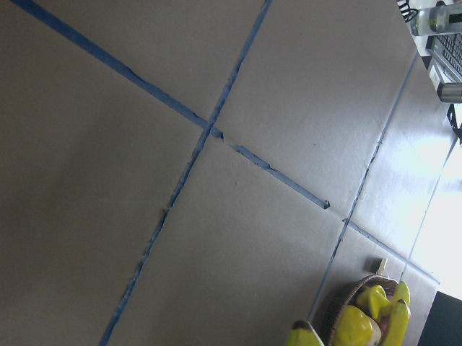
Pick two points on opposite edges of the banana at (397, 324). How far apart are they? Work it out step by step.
Physical size ≈ 3.6 cm
Edges: (389, 321), (406, 327)
Size in pixels = √((406 − 389)² + (327 − 321)²) = 18 px
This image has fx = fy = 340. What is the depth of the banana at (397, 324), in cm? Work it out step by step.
Distance from the camera = focal length × physical size / size in pixels = 340 × 3.6 / 18 = 68.0 cm
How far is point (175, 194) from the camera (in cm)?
38.1
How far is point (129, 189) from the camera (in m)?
0.344
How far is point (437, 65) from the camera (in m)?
0.988
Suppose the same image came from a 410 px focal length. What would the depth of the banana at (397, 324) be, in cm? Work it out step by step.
Distance from the camera = focal length × physical size / size in pixels = 410 × 3.6 / 18 = 82.0 cm
